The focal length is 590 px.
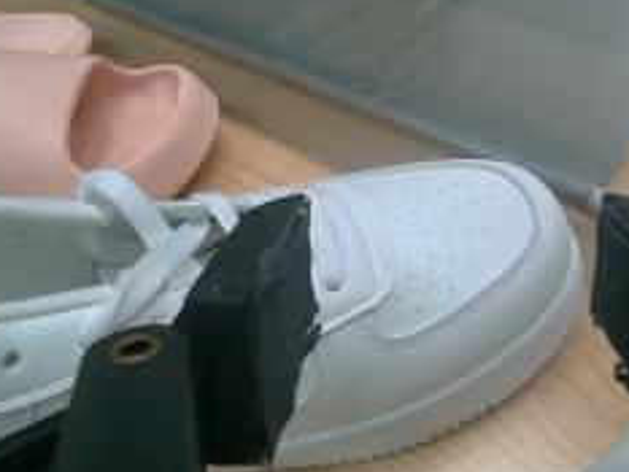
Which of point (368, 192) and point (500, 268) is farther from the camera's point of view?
point (368, 192)

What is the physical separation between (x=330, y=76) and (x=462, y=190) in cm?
18.2

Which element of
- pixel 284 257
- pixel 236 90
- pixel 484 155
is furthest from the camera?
pixel 236 90

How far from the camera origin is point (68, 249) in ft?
0.643

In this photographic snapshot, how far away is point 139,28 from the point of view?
17.68 inches

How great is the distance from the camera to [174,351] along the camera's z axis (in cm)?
6.9

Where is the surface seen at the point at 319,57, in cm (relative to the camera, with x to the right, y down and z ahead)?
(0.4, -11.5, 37.7)

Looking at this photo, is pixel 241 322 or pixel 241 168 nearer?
pixel 241 322

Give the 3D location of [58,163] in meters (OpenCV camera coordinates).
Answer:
(-0.113, -0.033, 0.281)

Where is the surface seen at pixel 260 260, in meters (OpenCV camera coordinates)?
(-0.007, 0.003, 0.082)

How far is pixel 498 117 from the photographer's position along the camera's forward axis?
1.008 feet

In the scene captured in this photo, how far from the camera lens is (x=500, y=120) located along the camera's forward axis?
0.305 meters

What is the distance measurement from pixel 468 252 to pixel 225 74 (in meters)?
0.253

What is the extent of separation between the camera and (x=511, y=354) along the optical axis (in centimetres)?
19.0

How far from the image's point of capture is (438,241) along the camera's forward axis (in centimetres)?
18.7

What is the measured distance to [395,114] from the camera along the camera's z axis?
321 mm

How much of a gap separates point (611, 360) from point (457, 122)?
5.98 inches

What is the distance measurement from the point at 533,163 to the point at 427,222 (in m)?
0.116

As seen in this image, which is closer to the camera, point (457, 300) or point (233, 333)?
point (233, 333)

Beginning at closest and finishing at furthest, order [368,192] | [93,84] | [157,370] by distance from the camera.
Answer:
[157,370], [368,192], [93,84]

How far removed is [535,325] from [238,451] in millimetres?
142

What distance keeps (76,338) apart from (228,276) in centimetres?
8.3

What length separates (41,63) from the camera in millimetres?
304
